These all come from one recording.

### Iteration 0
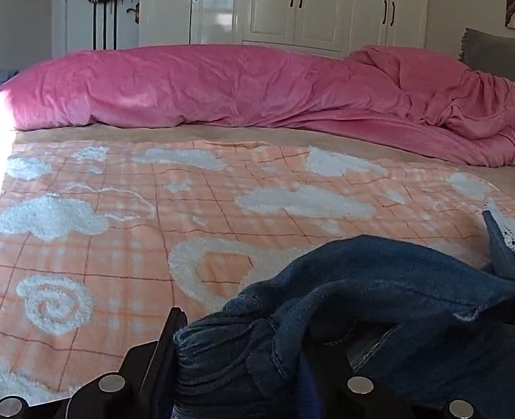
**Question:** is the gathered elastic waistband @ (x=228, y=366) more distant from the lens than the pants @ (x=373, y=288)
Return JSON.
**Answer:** {"answer": false}

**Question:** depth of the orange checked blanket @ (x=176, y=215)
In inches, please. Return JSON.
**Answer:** {"answer_in": 15.0}

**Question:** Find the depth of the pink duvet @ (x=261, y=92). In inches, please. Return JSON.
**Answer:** {"answer_in": 31.5}


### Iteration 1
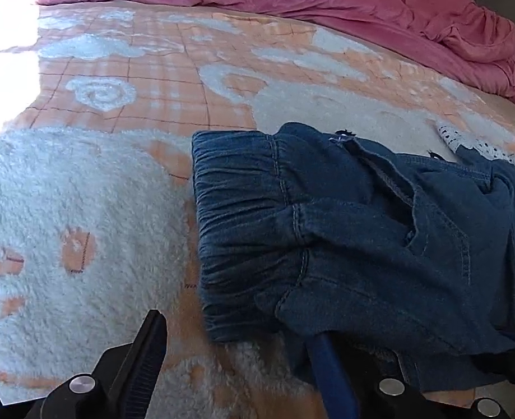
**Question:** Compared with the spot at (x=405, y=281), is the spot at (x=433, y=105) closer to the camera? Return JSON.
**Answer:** {"answer": false}

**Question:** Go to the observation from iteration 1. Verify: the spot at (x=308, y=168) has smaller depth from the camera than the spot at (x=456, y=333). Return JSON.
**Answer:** {"answer": false}

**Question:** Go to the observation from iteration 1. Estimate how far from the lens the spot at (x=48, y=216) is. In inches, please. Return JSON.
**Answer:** {"answer_in": 6.7}


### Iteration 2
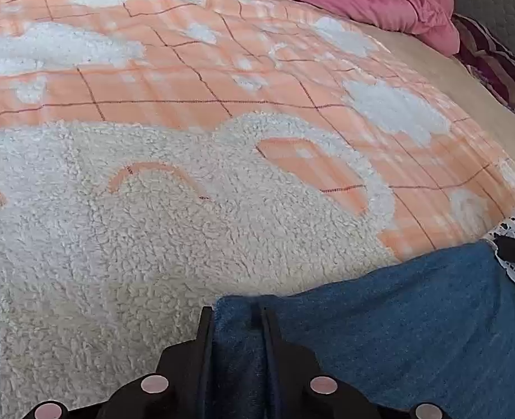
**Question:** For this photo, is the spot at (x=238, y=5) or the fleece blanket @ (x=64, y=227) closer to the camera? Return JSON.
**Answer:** {"answer": "fleece blanket @ (x=64, y=227)"}


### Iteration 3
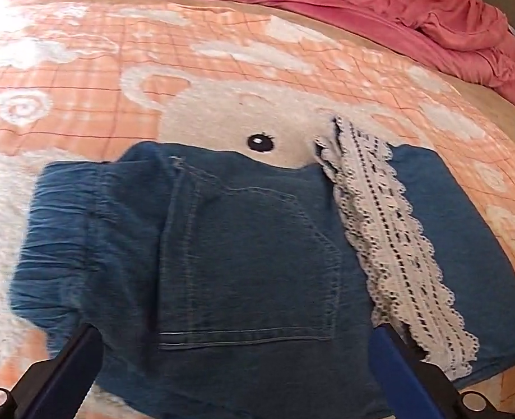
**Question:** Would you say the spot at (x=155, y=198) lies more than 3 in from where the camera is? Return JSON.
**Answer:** {"answer": true}

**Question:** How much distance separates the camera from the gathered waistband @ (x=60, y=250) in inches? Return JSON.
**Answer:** {"answer_in": 5.2}

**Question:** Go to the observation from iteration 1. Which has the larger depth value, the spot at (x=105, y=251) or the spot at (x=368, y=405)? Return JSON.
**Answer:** {"answer": "spot at (x=105, y=251)"}

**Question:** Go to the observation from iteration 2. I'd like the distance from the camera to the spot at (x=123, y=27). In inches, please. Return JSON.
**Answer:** {"answer_in": 9.6}

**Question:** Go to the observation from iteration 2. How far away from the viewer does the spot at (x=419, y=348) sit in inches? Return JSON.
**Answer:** {"answer_in": 5.3}

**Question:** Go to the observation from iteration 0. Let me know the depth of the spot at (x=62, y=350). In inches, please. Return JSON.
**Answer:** {"answer_in": 7.8}

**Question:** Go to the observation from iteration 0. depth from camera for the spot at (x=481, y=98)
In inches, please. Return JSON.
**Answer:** {"answer_in": 32.9}

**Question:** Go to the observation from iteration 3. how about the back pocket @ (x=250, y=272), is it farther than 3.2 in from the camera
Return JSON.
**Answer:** {"answer": true}

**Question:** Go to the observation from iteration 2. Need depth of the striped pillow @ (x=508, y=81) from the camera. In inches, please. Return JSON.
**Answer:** {"answer_in": 31.5}

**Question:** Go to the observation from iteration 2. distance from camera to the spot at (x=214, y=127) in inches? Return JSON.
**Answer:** {"answer_in": 7.6}

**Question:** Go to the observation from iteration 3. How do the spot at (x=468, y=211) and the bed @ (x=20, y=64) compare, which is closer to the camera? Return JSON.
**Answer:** {"answer": "spot at (x=468, y=211)"}

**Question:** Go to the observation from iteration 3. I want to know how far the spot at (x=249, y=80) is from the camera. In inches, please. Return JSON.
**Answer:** {"answer_in": 15.7}

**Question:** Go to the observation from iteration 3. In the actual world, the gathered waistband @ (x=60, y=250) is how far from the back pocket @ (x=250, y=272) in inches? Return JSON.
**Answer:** {"answer_in": 3.7}

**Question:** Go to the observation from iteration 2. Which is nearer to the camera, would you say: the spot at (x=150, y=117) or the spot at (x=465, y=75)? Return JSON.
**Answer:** {"answer": "spot at (x=150, y=117)"}

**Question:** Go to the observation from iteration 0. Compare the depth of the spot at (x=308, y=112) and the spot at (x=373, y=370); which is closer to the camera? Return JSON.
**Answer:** {"answer": "spot at (x=373, y=370)"}

